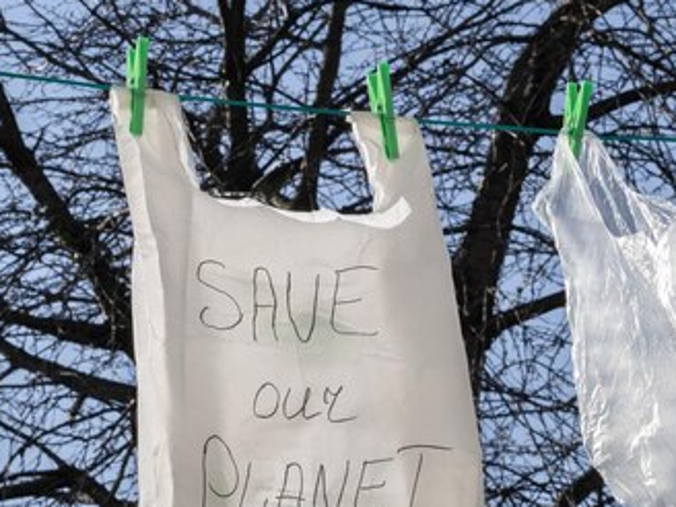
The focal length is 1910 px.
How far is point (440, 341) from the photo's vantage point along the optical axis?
2566mm

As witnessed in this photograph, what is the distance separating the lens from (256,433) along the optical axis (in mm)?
2468

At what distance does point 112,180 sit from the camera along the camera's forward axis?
522 cm

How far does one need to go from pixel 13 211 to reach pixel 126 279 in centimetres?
39

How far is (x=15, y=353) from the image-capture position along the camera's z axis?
5.22 m

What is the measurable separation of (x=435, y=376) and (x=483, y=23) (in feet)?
9.85

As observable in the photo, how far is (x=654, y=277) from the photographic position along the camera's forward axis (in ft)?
9.38

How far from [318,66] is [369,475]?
3169 mm

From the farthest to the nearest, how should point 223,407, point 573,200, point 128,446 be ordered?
point 128,446 → point 573,200 → point 223,407

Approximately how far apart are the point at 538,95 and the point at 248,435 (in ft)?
10.2

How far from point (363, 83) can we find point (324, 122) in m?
0.23

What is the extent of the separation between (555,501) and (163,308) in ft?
9.18

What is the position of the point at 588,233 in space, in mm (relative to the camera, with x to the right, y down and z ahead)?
(373, -29, 2876)

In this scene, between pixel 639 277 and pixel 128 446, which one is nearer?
pixel 639 277

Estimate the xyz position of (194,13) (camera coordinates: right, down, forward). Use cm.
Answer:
(-41, -69, 547)

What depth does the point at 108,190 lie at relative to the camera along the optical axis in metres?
5.21

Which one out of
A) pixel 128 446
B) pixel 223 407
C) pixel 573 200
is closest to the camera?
pixel 223 407

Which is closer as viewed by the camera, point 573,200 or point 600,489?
point 573,200

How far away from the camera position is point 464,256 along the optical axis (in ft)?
17.4

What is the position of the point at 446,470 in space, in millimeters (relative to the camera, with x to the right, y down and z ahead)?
(141, 284, 2501)

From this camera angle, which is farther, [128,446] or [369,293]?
[128,446]

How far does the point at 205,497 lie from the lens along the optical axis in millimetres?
2399

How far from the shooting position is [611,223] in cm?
290
